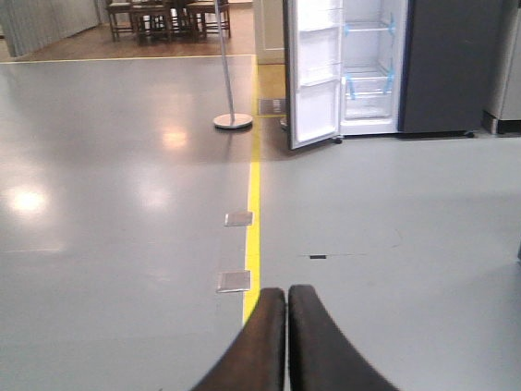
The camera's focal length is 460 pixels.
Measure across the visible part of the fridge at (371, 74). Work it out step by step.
Real span ≈ 116.4 cm
Opposite edges: (286, 74), (489, 74)
Span in pixels = 489 − 286 = 203 px
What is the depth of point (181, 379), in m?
1.276
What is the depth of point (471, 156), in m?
2.471
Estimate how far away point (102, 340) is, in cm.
136.2
